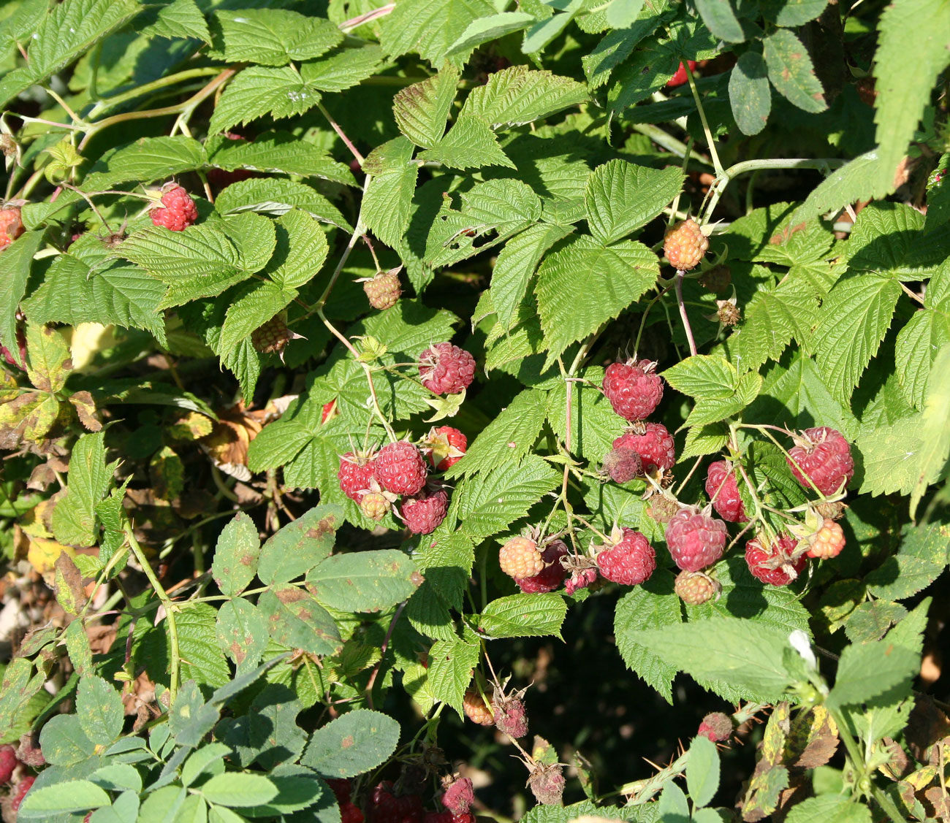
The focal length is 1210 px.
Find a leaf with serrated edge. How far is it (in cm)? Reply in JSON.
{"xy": [590, 288], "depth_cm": 39.5}
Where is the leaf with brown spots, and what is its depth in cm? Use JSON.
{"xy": [364, 580], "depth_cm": 39.1}
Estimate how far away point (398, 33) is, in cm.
47.5
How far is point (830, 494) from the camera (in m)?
0.384
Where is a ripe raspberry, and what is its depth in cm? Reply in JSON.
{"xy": [822, 459], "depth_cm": 37.8}
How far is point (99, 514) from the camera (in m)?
0.454
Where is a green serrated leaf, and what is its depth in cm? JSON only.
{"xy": [792, 71], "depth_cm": 38.3}
